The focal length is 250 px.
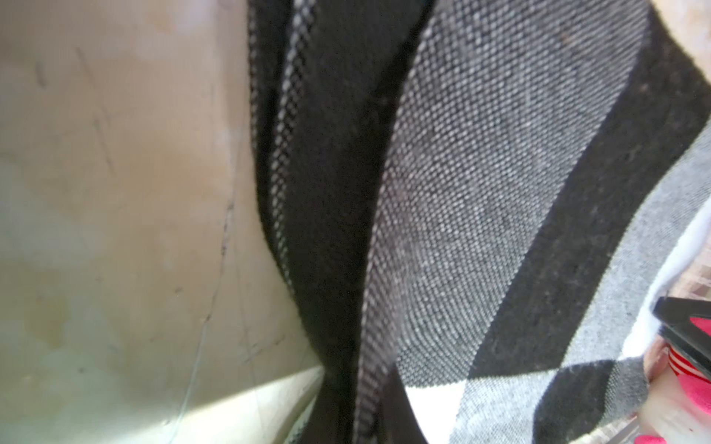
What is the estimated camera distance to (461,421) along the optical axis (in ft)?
0.395

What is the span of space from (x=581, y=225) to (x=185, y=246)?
0.483ft

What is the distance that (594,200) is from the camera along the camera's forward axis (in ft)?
0.338

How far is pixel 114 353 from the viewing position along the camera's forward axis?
2.62 inches

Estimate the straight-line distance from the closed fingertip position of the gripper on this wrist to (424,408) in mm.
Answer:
44

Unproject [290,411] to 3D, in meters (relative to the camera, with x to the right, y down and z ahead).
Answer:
(-0.026, 0.070, 0.097)

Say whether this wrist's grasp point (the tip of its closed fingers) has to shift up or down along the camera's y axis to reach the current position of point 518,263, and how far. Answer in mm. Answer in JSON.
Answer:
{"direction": "up", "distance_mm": 34}

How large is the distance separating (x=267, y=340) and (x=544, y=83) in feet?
0.377

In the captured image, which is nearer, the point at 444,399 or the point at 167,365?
the point at 167,365

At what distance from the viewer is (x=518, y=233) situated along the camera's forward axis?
92mm

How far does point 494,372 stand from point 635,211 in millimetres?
98

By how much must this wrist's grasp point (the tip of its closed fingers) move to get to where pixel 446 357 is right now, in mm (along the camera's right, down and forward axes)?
(37, 3, 8)

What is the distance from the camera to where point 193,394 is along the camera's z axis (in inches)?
3.11

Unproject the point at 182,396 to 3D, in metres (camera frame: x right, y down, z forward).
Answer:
(-0.055, 0.052, 0.078)

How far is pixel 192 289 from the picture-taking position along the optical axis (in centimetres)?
7.0

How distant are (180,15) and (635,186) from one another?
0.573ft

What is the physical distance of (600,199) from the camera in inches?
4.11

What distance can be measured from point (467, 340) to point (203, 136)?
11.5 centimetres

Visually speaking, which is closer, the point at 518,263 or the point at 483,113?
the point at 483,113

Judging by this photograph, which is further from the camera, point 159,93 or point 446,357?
point 446,357

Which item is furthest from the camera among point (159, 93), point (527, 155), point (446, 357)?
point (446, 357)

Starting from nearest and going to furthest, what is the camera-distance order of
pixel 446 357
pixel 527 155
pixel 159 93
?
1. pixel 159 93
2. pixel 527 155
3. pixel 446 357

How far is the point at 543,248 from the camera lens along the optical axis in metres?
0.101

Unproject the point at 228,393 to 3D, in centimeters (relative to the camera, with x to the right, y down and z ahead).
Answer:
(-4.4, 5.5, 8.4)

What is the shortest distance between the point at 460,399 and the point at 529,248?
0.073 m

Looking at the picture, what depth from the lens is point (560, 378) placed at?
0.144m

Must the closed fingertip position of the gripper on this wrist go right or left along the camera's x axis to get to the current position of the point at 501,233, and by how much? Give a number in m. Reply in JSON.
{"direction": "right", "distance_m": 0.051}
